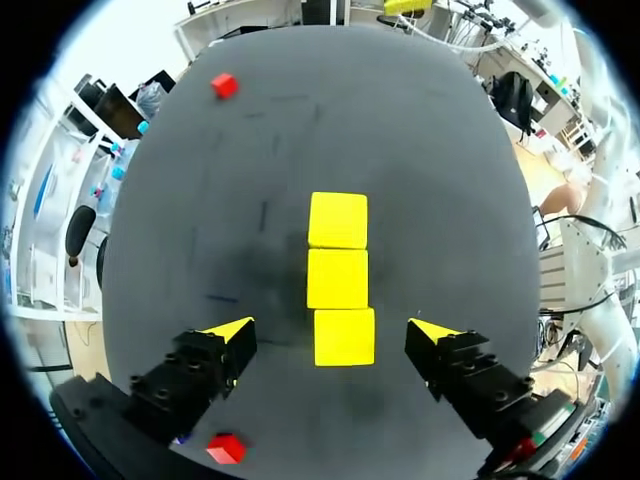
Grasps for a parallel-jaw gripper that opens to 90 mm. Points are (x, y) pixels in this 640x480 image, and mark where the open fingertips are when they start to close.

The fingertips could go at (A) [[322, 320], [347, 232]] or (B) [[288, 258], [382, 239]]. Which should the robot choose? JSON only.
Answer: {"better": "B", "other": "too_narrow"}

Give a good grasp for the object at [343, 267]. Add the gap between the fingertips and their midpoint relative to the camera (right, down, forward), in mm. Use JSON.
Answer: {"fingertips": [[294, 282], [375, 280]], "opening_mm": 53, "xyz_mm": [4, 24, 135]}

